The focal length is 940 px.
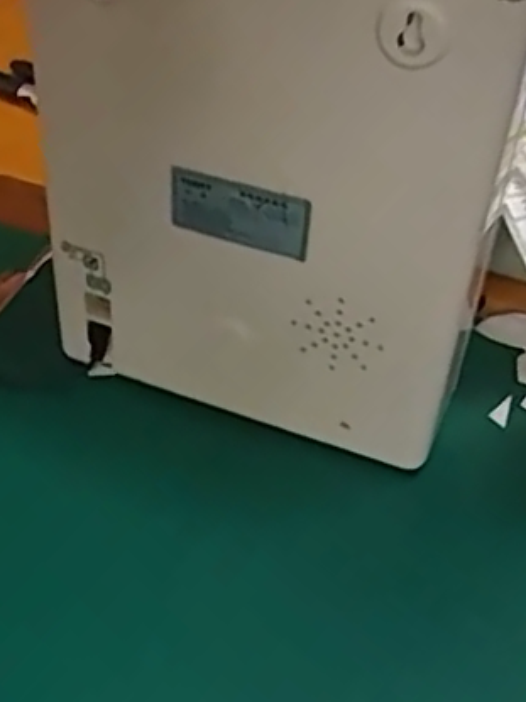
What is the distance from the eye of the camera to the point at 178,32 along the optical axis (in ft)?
1.094

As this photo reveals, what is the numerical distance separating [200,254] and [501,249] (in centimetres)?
14.8

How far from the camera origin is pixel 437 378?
39.1 cm

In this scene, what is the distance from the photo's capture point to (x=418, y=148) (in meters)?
0.331

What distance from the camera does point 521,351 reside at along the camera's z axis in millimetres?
498

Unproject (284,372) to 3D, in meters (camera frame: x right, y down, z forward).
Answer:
(0.010, 0.010, 0.423)

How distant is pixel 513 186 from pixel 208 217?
15.5cm

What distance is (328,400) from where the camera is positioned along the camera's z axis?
42.4 cm

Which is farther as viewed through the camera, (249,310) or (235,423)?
(235,423)

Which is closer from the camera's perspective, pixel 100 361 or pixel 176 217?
pixel 176 217

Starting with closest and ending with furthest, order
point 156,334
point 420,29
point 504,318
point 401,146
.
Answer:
point 420,29 < point 401,146 < point 156,334 < point 504,318

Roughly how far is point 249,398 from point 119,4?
0.628 feet

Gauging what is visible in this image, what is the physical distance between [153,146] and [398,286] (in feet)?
0.363

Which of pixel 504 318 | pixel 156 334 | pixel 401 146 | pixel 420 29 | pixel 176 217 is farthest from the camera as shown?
pixel 504 318

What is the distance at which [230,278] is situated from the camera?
39.6 cm

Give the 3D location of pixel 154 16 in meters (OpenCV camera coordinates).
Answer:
(-0.039, -0.120, 0.329)

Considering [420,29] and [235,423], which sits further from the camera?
[235,423]

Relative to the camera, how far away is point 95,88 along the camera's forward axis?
1.148 feet

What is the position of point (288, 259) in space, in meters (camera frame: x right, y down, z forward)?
(0.010, -0.036, 0.376)

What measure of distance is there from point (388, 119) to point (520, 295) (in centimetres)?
23.0

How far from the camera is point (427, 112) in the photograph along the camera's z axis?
32.2 cm

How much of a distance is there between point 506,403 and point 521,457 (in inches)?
1.14

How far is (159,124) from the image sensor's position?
356 millimetres
